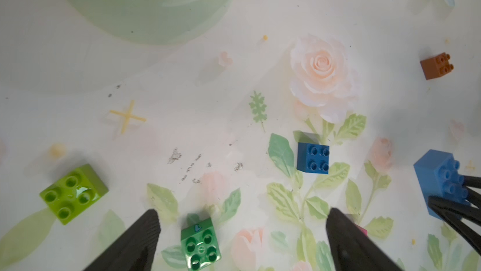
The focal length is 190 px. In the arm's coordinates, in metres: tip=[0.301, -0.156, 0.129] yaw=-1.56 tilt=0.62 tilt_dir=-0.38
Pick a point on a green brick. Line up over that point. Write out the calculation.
Green brick: at (201, 246)
Where the gripper would land: (215, 170)
Gap right in the picture ~ -0.016 m
Gap up in the picture ~ -0.063 m
Picture right, in the arm's axes = (cos(yaw), sin(yaw)) = (cos(-1.56), sin(-1.56)) = (0.011, -1.000)
Picture up, in the arm's axes = (-sin(yaw), cos(yaw)) = (1.000, 0.011)
Move = gap right * picture right + gap up * picture up = -0.016 * (0.011, -1.000) + (-0.063) * (1.000, 0.011) = (-0.063, 0.015) m
New position = tip + move = (0.301, -0.156) + (-0.063, 0.015) = (0.238, -0.141) m
Distance to move = sqrt((-0.063)**2 + 0.015**2) = 0.065 m
Lined up to begin with (within 0.02 m)? 0.065 >= 0.02, so no
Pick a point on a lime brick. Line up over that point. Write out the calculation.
Lime brick: at (73, 193)
Where the gripper would land: (215, 170)
Gap right in the picture ~ -0.122 m
Gap up in the picture ~ -0.008 m
Picture right, in the arm's axes = (cos(yaw), sin(yaw)) = (cos(-1.56), sin(-1.56)) = (0.011, -1.000)
Picture up, in the arm's axes = (-sin(yaw), cos(yaw)) = (1.000, 0.011)
Move = gap right * picture right + gap up * picture up = -0.122 * (0.011, -1.000) + (-0.008) * (1.000, 0.011) = (-0.009, 0.122) m
New position = tip + move = (0.301, -0.156) + (-0.009, 0.122) = (0.292, -0.034) m
Distance to move = sqrt((-0.009)**2 + 0.122**2) = 0.122 m
Lined up to begin with (within 0.02 m)? 0.122 >= 0.02, so no
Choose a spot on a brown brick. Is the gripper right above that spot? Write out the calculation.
Brown brick: at (437, 66)
Where the gripper would land: (215, 170)
Gap right in the picture ~ 0.353 m
Gap up in the picture ~ 0.135 m
Picture right, in the arm's axes = (cos(yaw), sin(yaw)) = (cos(-1.56), sin(-1.56)) = (0.011, -1.000)
Picture up, in the arm's axes = (-sin(yaw), cos(yaw)) = (1.000, 0.011)
Move = gap right * picture right + gap up * picture up = 0.353 * (0.011, -1.000) + 0.135 * (1.000, 0.011) = (0.139, -0.352) m
New position = tip + move = (0.301, -0.156) + (0.139, -0.352) = (0.440, -0.508) m
Distance to move = sqrt(0.139**2 + (-0.352)**2) = 0.378 m
Lined up (within 0.02 m)? 0.378 >= 0.02, so no
